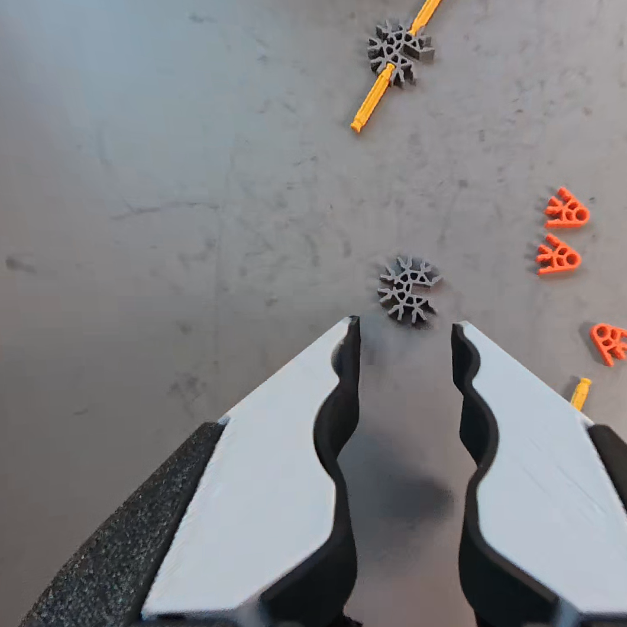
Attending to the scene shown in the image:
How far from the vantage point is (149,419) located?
0.171 meters

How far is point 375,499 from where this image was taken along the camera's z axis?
15.1 centimetres

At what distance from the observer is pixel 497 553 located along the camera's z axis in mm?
61

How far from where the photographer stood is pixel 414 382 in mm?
156

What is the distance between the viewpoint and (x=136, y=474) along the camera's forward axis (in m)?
0.169

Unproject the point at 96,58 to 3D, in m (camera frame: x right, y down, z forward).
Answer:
(-0.068, -0.083, 0.197)

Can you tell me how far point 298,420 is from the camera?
96 mm

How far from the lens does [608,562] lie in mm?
57

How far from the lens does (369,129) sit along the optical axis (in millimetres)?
175

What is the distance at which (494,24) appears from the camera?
6.80 inches
